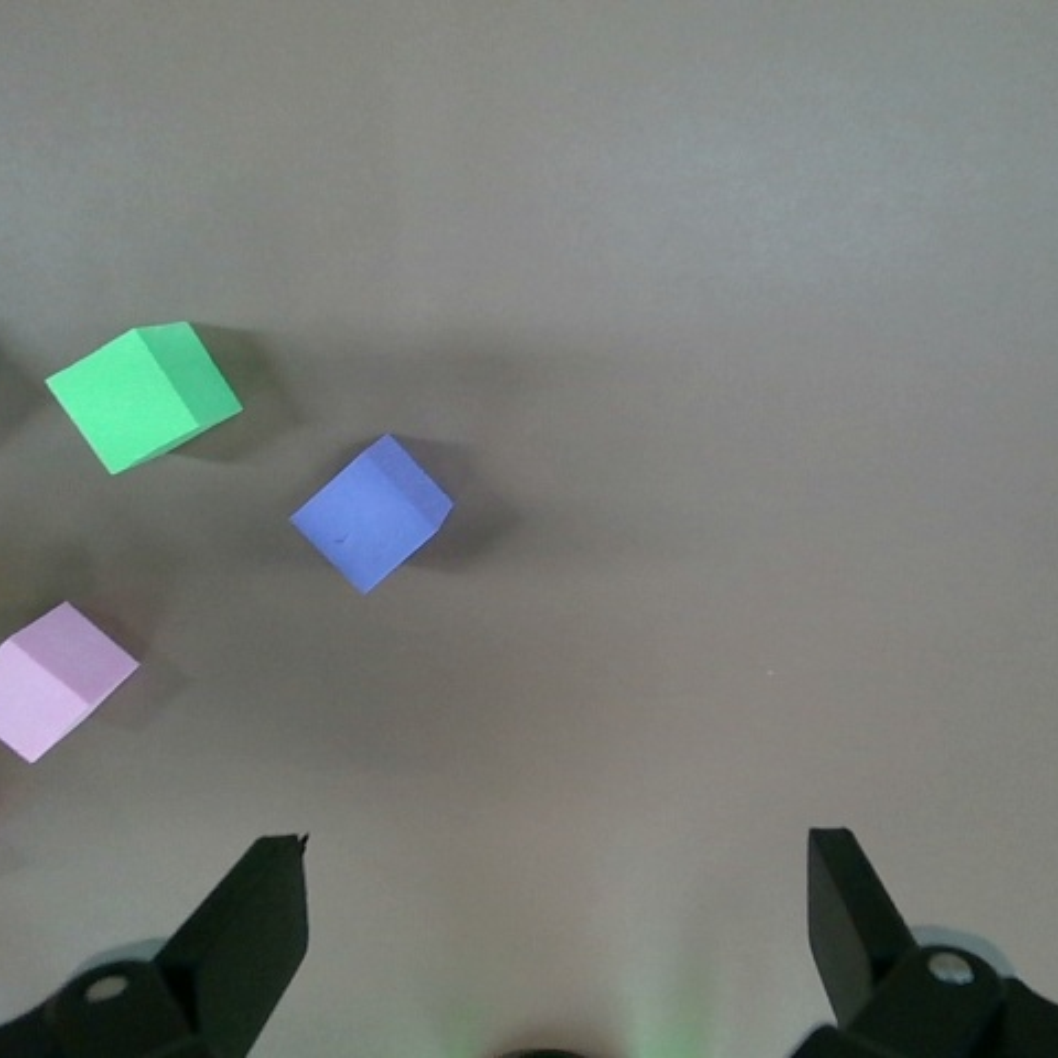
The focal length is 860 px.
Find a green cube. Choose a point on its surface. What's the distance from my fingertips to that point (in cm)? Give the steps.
Where the fingertips would meet: pixel (557, 843), depth ≈ 16.4 cm
Green cube: pixel (144, 395), depth ≈ 45.8 cm
Forward = object depth - fingertip depth = 45.8 - 16.4 = 29.4 cm
Right of the fingertips ≈ -24.3 cm
Down from the fingertips ≈ -13.4 cm
Total distance = √(forward² + right² + down²) = √(29.4² + (-24.3)² + (-13.4)²) = 40.4 cm
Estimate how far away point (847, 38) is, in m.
0.458
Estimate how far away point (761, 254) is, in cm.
49.3
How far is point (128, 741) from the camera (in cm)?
59.3
